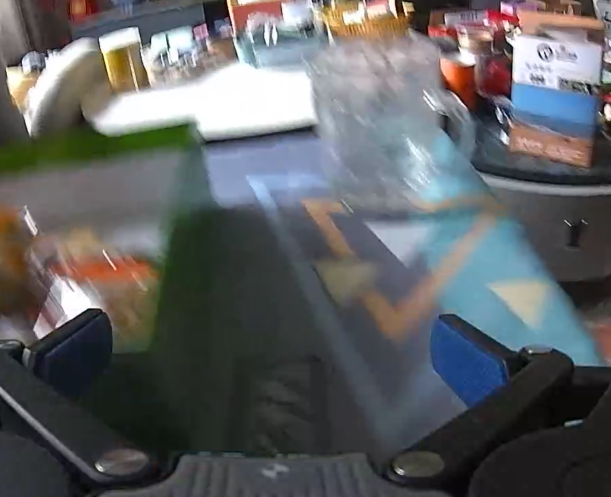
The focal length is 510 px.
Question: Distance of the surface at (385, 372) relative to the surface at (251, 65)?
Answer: 0.851 metres.

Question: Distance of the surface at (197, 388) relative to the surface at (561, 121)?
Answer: 0.688 metres.

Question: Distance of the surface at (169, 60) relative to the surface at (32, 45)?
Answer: 1.644 metres.

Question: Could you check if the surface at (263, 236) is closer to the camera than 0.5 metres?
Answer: Yes.

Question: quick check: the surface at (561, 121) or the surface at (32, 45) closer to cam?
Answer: The surface at (561, 121).

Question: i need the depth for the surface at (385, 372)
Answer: 0.226 metres.

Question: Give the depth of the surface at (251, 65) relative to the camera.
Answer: 0.954 metres.

